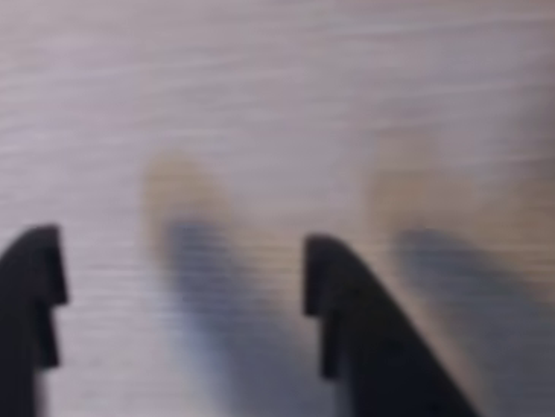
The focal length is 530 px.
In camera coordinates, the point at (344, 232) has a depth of 14 cm.
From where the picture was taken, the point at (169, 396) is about 15 cm away.
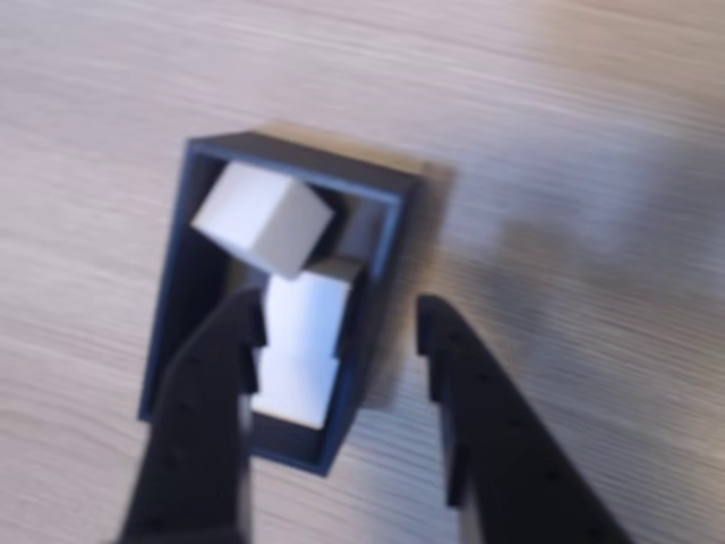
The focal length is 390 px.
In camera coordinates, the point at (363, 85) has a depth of 14 cm.
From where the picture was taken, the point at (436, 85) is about 14 cm away.
